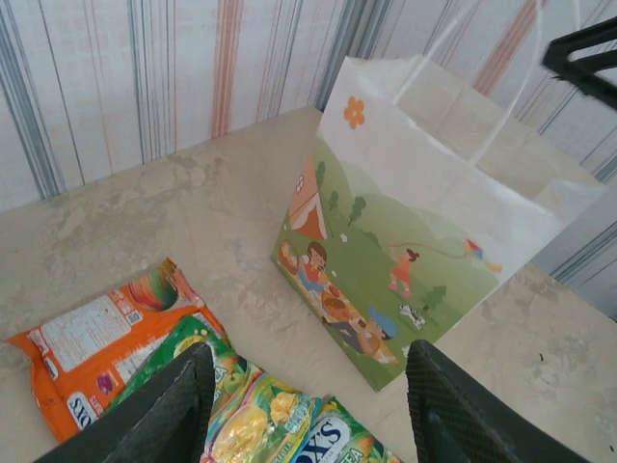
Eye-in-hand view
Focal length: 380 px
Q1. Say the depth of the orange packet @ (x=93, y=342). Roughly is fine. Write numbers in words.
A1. thirteen inches

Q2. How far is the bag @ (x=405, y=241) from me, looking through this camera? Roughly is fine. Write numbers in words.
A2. twelve inches

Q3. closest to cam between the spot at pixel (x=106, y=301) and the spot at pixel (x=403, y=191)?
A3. the spot at pixel (x=403, y=191)

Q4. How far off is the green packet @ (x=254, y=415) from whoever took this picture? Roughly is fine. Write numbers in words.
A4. thirteen inches

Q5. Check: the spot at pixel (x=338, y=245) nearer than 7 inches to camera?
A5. no

